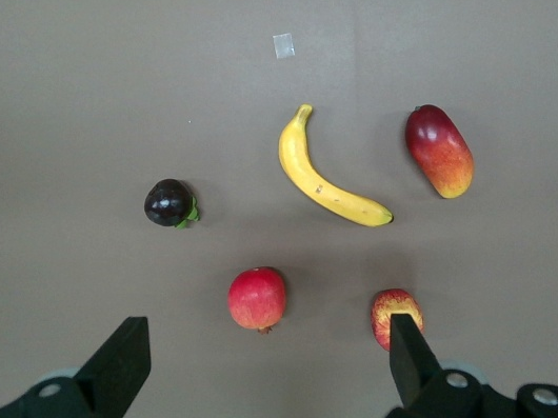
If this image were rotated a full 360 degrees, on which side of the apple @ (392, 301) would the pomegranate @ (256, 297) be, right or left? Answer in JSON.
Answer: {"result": "left"}
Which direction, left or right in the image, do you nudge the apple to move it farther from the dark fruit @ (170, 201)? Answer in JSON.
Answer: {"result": "right"}
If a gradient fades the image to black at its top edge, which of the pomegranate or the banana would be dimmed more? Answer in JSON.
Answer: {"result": "the banana"}
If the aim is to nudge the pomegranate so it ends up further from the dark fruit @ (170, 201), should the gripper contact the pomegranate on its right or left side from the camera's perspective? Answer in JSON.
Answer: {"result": "left"}
